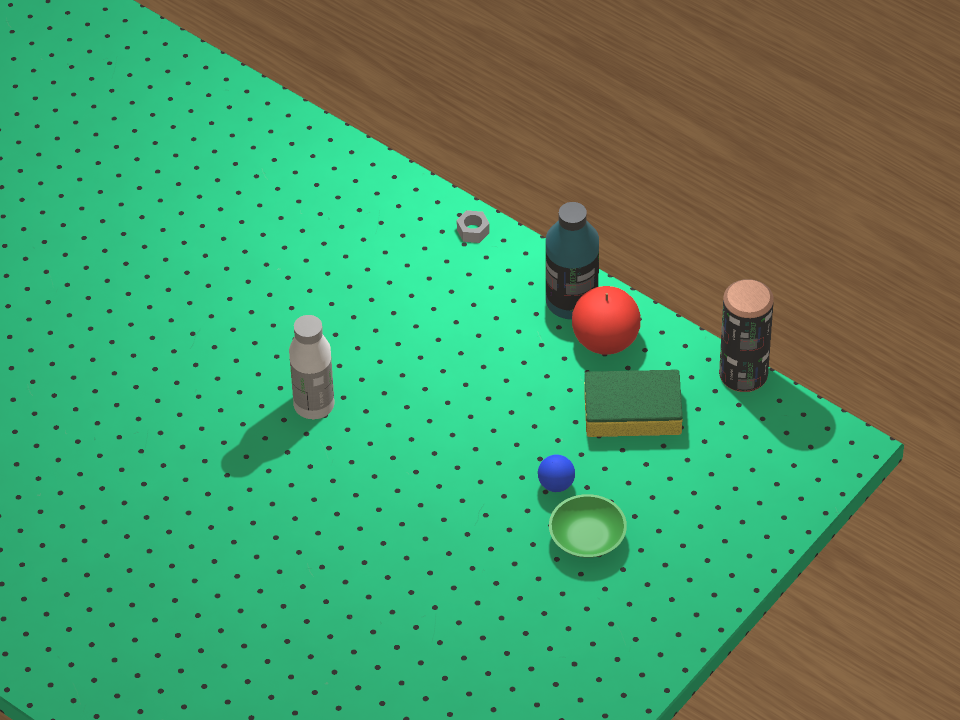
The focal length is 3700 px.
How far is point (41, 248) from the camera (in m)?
4.144
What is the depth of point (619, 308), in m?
3.990
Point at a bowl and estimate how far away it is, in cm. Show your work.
Location: (587, 525)
Edge pixels: (549, 526), (626, 526)
Span in the image = 626 - 549 = 77 px
Actual span ≈ 8.1 cm
Depth = focal length · actual span / span in the image = 3700 · 8.1 / 77 = 389.2 cm
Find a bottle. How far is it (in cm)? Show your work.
Location: (570, 259)
Edge pixels: (546, 260), (598, 260)
Span in the image = 598 - 546 = 52 px
Actual span ≈ 5.6 cm
Depth = focal length · actual span / span in the image = 3700 · 5.6 / 52 = 398.5 cm
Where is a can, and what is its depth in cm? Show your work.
Location: (746, 335)
Edge pixels: (721, 334), (770, 337)
Span in the image = √((770 - 721)² + (337 - 334)²) = 49 px
Actual span ≈ 5.2 cm
Depth = focal length · actual span / span in the image = 3700 · 5.2 / 49 = 392.7 cm
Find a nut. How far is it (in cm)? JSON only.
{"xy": [473, 220], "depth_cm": 415.1}
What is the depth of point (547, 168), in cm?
525.7
